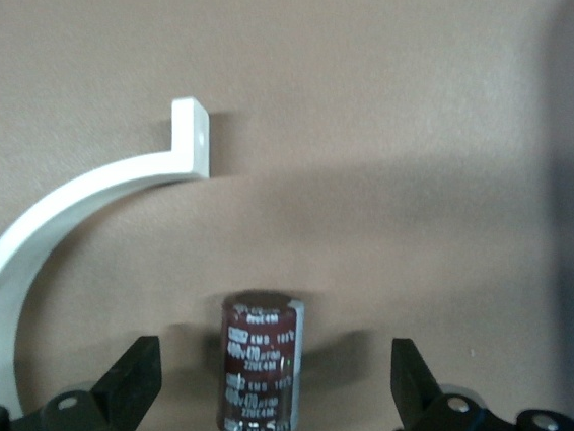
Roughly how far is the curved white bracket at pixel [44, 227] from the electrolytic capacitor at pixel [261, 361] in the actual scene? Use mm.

86mm

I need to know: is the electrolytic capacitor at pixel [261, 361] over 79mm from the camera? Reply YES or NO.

YES

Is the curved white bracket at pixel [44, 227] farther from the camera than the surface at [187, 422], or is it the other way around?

The surface at [187, 422]

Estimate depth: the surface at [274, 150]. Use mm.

156mm

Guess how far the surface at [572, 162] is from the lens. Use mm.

157mm

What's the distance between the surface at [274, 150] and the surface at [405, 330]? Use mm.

91mm

